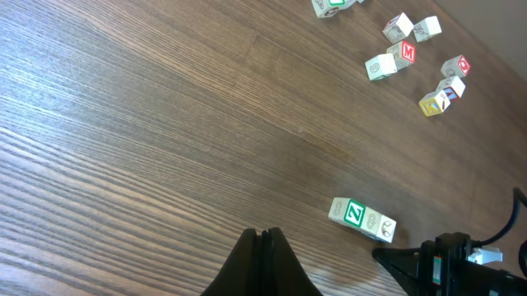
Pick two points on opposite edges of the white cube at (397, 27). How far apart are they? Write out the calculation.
True size ≈ 3.6 cm
Opposite edges: (390, 20), (406, 36)
Size in the image = √((406 - 390)² + (36 - 20)²) = 23 px
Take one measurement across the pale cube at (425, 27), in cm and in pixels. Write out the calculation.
True size ≈ 3.3 cm
Opposite edges: (423, 20), (430, 38)
Size in the image = √((430 - 423)² + (38 - 20)²) = 19 px
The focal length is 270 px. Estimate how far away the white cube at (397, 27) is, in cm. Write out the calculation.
Depth = focal length × true size / size in the image = 270 × 3.6 / 23 = 42.3 cm
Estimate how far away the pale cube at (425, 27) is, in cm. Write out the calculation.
Depth = focal length × true size / size in the image = 270 × 3.3 / 19 = 46.9 cm
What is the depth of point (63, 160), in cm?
24.5
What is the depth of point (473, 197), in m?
0.480
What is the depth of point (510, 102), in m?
0.576
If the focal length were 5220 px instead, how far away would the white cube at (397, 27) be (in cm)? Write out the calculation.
Depth = focal length × true size / size in the image = 5220 × 3.6 / 23 = 817.0 cm
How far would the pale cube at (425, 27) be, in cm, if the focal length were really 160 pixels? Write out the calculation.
Depth = focal length × true size / size in the image = 160 × 3.3 / 19 = 27.8 cm
